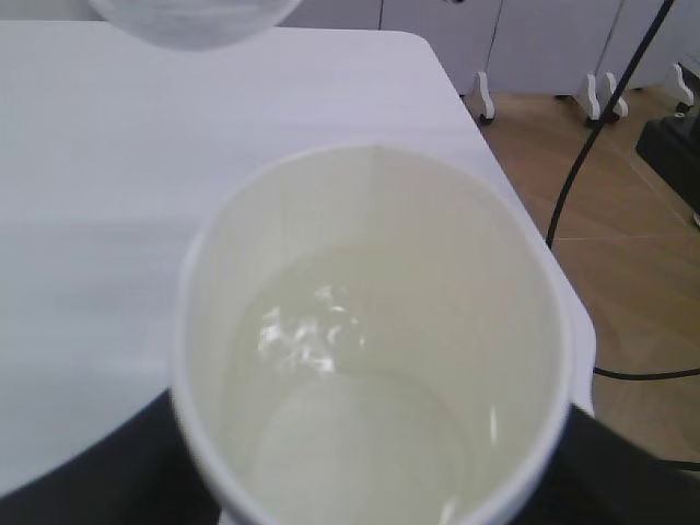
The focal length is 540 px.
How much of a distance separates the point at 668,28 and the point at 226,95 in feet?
6.20

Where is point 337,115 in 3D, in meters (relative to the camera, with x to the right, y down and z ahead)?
(-0.009, -0.093, 0.387)

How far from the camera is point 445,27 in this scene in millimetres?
1553

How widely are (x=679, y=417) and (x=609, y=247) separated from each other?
456 millimetres

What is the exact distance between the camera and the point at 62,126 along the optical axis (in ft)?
1.16

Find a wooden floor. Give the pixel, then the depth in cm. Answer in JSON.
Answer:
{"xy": [623, 275], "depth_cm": 125.9}

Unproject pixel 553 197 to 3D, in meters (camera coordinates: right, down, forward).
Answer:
(0.544, -0.126, 1.442)

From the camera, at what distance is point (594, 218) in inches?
55.57

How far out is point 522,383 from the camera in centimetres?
9.8

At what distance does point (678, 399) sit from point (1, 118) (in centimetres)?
113.8

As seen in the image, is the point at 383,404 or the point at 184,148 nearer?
the point at 383,404

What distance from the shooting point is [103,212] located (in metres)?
0.30

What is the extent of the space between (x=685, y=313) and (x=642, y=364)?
20.7 centimetres

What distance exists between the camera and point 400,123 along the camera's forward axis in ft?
1.25

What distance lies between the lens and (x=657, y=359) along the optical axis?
1.09 m

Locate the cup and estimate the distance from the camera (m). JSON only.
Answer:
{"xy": [372, 329], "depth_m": 0.148}

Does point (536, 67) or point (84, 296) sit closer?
point (84, 296)

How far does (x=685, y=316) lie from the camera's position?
3.865ft

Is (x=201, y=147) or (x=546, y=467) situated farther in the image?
(x=201, y=147)
